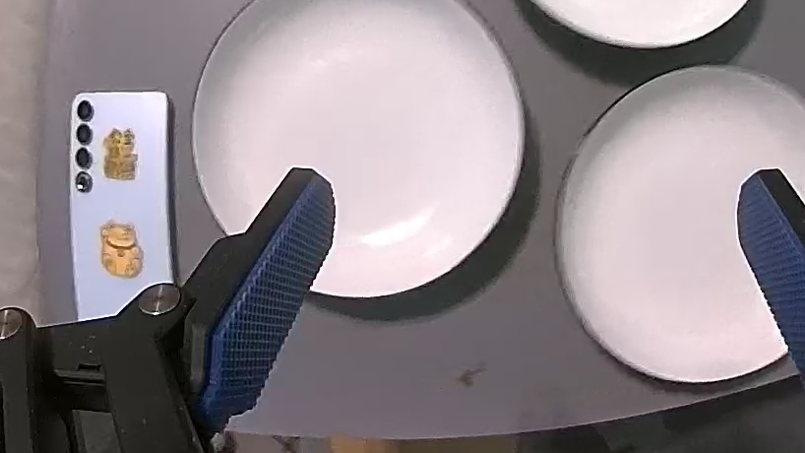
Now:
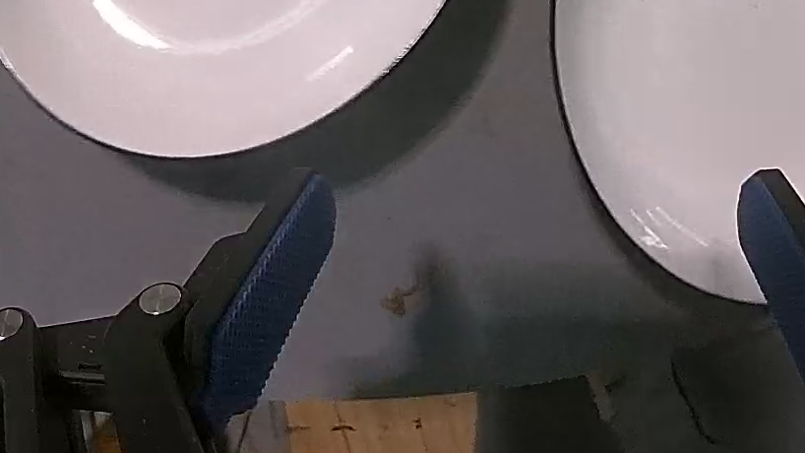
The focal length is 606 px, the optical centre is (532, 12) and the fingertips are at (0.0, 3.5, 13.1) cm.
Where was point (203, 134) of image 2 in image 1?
[355, 285]
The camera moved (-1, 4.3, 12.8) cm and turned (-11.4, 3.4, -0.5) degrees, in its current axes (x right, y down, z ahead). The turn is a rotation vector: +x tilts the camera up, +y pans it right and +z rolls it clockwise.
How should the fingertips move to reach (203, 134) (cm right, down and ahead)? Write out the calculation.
Same point in image 1: (355, 285)
Lens distortion: too large to triangulate
Depth by eye ≈ 14.2 cm
Right of the camera ≈ -8.8 cm
Down from the camera ≈ 3.2 cm
From the fingertips = (right, down, depth) - fingertips = (-8.8, 3.2, 14.2) - (0.0, 3.5, 13.1) = (-8.8, -0.3, 1.1) cm
Between the fingers? no
